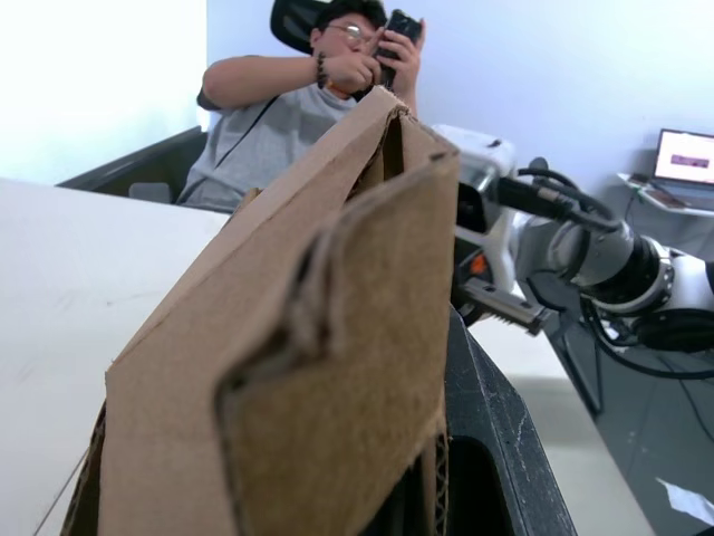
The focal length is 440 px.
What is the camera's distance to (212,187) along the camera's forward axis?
96.8 centimetres

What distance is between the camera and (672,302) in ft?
1.074

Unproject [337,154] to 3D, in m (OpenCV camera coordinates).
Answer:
(-0.003, -0.017, 0.065)

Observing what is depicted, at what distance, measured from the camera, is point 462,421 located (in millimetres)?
64

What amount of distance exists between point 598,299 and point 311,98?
2.626 feet

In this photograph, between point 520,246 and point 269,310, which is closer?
point 269,310

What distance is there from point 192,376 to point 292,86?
0.934 m

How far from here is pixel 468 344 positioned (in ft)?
0.247

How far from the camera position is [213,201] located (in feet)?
3.207

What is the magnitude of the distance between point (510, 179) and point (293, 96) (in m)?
0.867

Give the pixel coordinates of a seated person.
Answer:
(325, 99)

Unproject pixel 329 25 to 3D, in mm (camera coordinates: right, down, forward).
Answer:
(-61, -527, 949)

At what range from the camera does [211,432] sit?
5.2 cm

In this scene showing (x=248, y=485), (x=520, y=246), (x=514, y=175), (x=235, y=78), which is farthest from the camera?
(x=235, y=78)

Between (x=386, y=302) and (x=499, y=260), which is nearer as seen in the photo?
(x=386, y=302)

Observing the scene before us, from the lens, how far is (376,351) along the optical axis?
57mm

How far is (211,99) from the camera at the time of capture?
92.9cm

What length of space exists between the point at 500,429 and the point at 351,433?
0.023m
